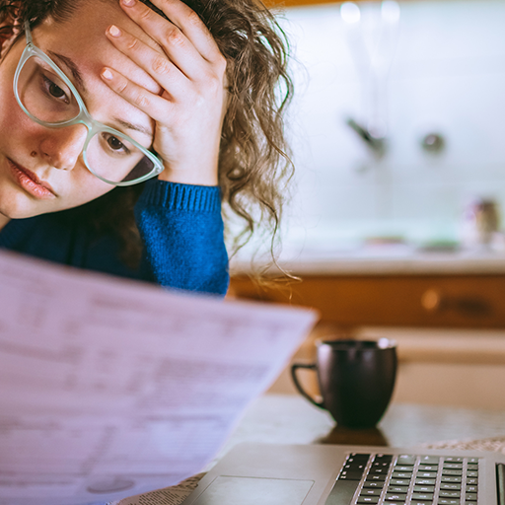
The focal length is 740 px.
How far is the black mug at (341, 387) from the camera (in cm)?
84.8
